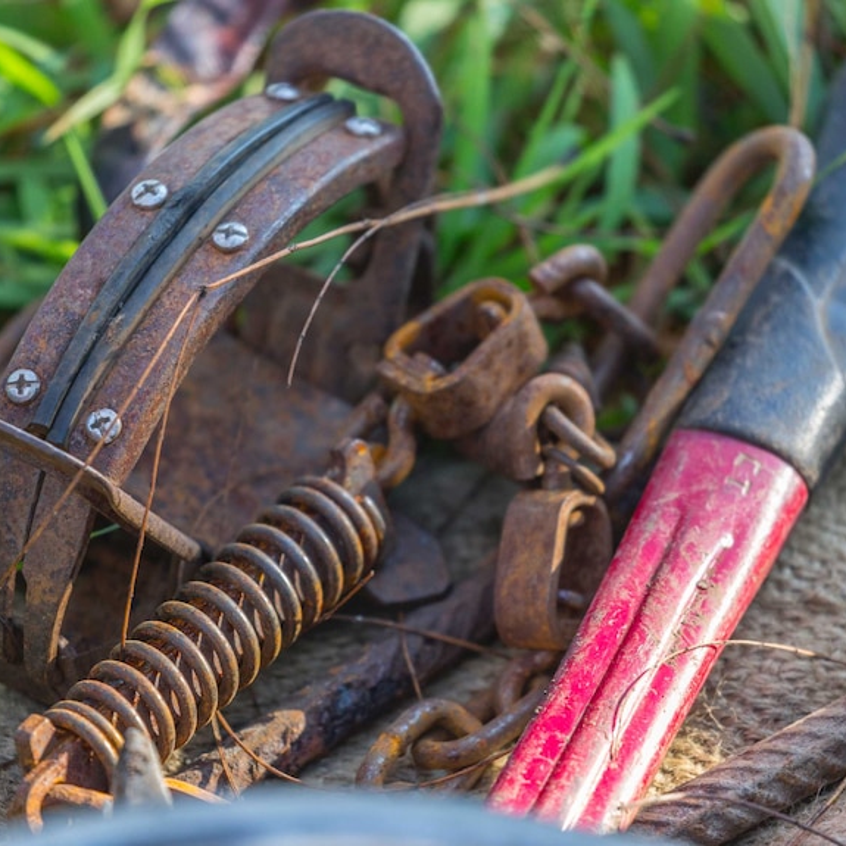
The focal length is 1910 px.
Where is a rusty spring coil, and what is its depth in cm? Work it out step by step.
Location: (227, 621)
Opposite edges: (83, 742), (371, 500)
Size in the image = sqrt((371 - 83)^2 + (742 - 500)^2) = 376 px
Actual size: about 7.7 cm
Distance = focal length * actual size / size in the image = 1910 * 7.7 / 376 = 39.1 cm
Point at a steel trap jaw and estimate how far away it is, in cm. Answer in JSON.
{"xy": [162, 347], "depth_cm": 39.3}
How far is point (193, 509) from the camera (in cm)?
44.7
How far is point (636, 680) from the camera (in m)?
0.40
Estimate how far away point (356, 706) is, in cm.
42.4
